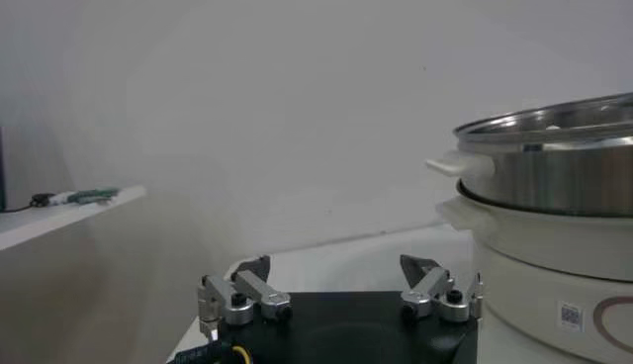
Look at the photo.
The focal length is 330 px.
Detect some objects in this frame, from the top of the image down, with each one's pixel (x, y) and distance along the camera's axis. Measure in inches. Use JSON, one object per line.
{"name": "stainless steel steamer basket", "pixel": [575, 157], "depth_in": 9.9}
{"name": "white electric steamer pot", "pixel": [546, 200], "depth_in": 10.9}

